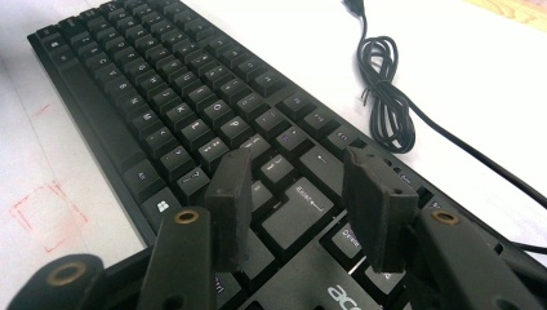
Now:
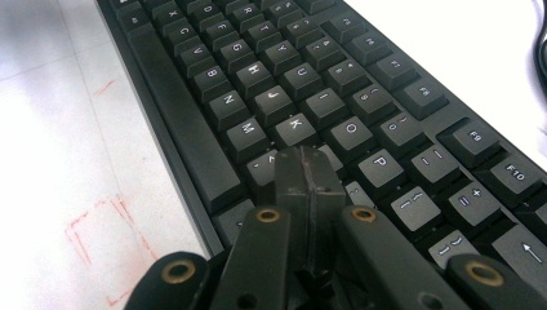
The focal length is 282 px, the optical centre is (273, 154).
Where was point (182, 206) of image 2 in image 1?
[104, 180]
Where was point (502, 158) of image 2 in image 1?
[312, 112]
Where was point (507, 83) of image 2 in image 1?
[339, 73]
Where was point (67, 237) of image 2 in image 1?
[11, 214]
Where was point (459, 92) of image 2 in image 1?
[307, 82]
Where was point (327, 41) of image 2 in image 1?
[205, 57]
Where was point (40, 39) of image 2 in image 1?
out of view
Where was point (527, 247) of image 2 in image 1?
[319, 157]
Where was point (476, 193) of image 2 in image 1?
[293, 133]
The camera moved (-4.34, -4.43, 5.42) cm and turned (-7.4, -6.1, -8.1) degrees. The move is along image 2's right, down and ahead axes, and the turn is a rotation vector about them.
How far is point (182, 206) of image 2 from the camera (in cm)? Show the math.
Same point in image 1: (104, 180)
Lens distortion: small
Without the rotation = (104, 180) rotated by (7.4, 6.1, 8.1) degrees = (143, 122)
Shift in y = 122 - 206 = -84 px
Pixels from centre = 122 - 154 = -32 px
Depth = (focal length * move down - pixels from centre * move ahead) / shift = (282 * (-4.43) - (-32) * 5.42) / (-84) = (-1249.26 - (-173.44)) / (-84) = -1075.82 / (-84) = 12.8 cm
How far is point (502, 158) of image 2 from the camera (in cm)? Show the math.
Same point in image 1: (312, 112)
Lens distortion: small
Without the rotation = (312, 112) rotated by (7.4, 6.1, 8.1) degrees = (353, 81)
Shift in x = 353 - 502 = -149 px
Pixels from centre = 353 - 273 = 80 px
Depth = (focal length * move right - pixels from centre * move ahead) / shift = (282 * (-4.34) - 80 * 5.42) / (-149) = (-1223.88 - 433.6) / (-149) = -1657.48 / (-149) = 11.1 cm
